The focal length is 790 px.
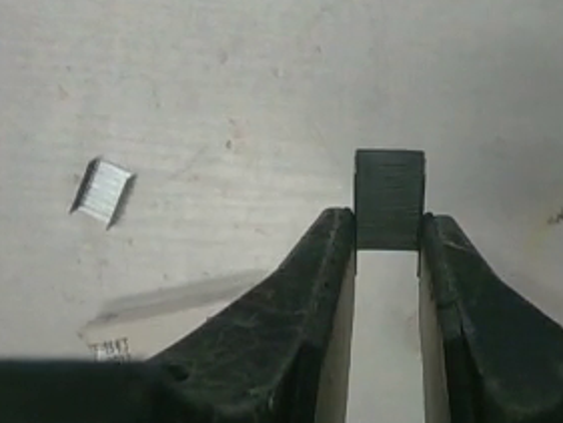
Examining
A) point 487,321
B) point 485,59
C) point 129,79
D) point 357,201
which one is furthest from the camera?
point 129,79

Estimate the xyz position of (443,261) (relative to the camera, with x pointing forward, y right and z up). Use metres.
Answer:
(0.112, 0.023, -0.007)

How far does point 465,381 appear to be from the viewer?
0.073 m

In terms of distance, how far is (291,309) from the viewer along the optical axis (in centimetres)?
9.7

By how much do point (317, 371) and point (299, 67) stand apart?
0.539 ft

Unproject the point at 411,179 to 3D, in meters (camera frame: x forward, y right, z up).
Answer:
(0.138, 0.023, 0.006)

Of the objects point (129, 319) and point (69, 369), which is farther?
point (129, 319)

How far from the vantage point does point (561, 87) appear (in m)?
0.220

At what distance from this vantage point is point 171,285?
258mm

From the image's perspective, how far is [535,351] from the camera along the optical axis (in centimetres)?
8.0

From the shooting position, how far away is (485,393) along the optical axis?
0.064 m

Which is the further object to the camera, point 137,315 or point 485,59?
point 137,315

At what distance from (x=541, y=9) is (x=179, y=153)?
0.116 m

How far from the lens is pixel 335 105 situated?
0.765 ft

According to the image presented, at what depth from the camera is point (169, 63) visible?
0.784 feet

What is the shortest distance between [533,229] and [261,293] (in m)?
0.151

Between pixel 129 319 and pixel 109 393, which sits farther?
pixel 129 319

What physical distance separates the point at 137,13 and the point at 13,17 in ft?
0.124

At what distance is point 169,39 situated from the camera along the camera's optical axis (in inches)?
9.33

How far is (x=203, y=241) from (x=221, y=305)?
21 mm

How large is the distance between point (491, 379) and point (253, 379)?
22 mm

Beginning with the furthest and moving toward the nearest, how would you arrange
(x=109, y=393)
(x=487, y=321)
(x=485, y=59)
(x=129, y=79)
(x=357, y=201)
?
(x=129, y=79)
(x=485, y=59)
(x=357, y=201)
(x=487, y=321)
(x=109, y=393)

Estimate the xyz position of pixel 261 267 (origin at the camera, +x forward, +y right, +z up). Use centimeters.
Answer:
(25.1, -0.5, -1.7)
